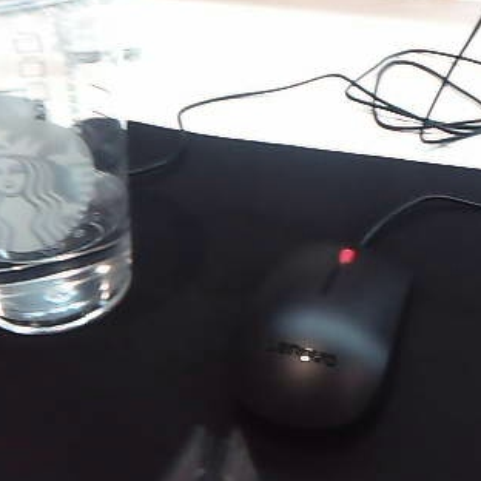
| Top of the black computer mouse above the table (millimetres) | 34 |
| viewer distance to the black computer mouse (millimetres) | 250 |
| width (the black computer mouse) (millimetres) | 56 |
